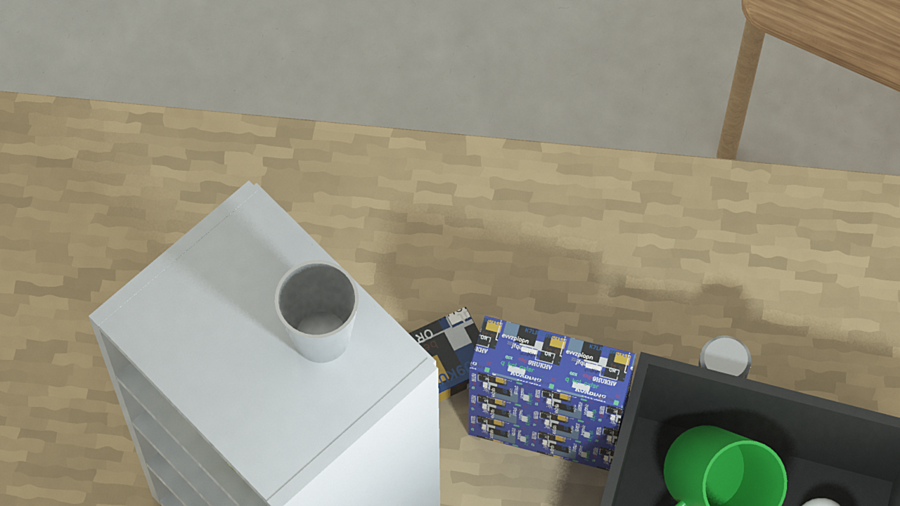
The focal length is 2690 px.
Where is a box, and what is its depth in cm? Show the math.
Location: (548, 392)
Opposite edges: (469, 373), (624, 412)
Span in the image = √((624 − 469)² + (412 − 373)²) = 160 px
Physical span ≈ 16.0 cm
Distance = focal length × physical span ÷ span in the image = 2690 × 16.0 ÷ 160 = 269.0 cm
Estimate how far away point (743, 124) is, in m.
3.705
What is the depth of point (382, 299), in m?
2.938
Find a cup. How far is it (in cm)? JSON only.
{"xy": [318, 308], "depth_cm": 235.0}
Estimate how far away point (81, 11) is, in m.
3.904
